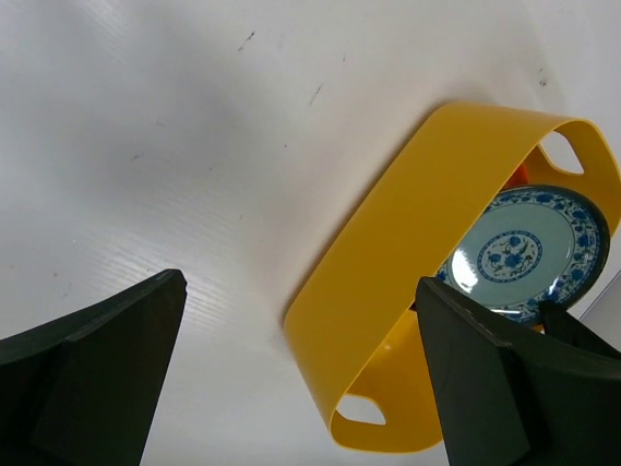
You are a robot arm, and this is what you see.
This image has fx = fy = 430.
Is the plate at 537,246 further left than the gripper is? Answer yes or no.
no
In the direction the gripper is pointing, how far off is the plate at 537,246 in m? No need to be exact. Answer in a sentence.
That'd be 0.14 meters.
